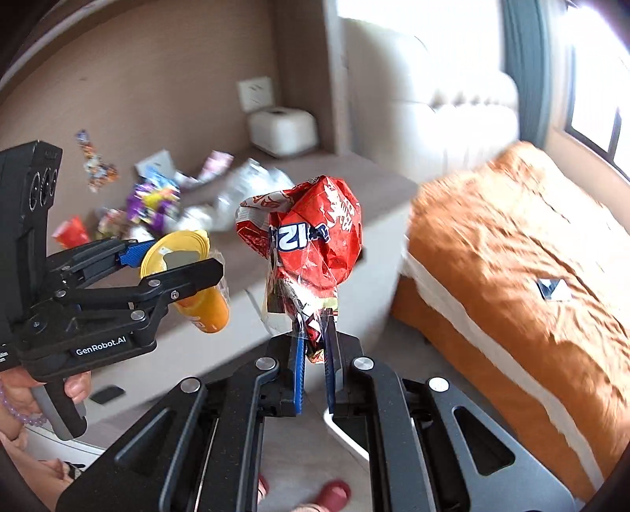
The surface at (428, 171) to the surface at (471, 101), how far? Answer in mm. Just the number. 489
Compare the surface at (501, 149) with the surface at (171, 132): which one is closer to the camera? surface at (171, 132)
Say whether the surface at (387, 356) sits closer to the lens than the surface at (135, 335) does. No
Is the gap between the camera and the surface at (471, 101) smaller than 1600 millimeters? Yes
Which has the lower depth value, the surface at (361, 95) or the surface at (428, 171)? surface at (361, 95)
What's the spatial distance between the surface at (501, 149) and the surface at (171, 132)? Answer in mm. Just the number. 1631
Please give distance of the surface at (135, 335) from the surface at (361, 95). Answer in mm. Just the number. 719
